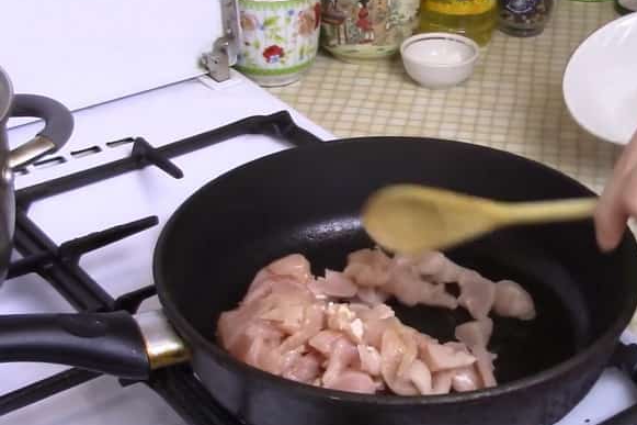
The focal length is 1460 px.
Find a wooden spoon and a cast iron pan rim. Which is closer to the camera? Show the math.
Wooden spoon: pixel (452, 215), depth ≈ 72.6 cm
Cast iron pan rim: pixel (384, 400), depth ≈ 65.6 cm
Compare the depths: 65.6 < 72.6
Answer: cast iron pan rim
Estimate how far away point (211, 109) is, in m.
1.03
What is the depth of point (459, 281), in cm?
84.6
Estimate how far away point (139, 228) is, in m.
0.85
